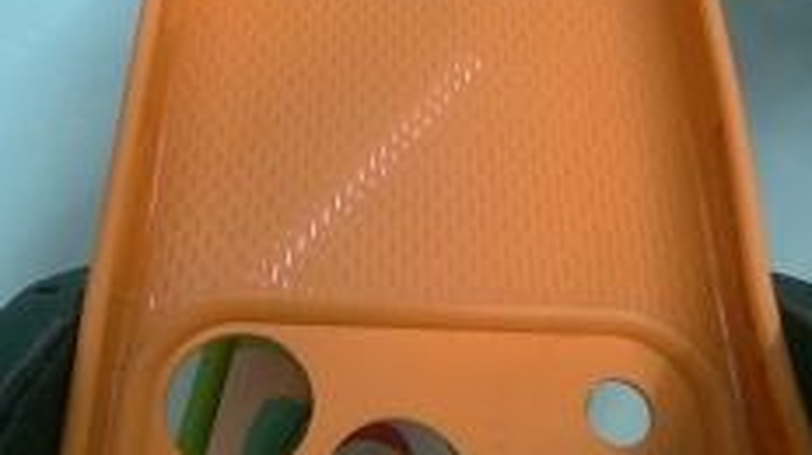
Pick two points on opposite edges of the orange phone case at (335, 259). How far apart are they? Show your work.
Real size ~ 7.0 cm
Endpoints: (96, 259), (764, 259)
Apparent size = 764 - 96 = 668 px
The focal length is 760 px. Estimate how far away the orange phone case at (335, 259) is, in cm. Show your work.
Depth = focal length * real size / apparent size = 760 * 7.0 / 668 = 8.0 cm
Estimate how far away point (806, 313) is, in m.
0.077
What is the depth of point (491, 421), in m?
0.078
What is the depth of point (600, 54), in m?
0.097
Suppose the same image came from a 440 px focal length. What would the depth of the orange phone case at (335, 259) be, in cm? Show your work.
Depth = focal length * real size / apparent size = 440 * 7.0 / 668 = 4.6 cm
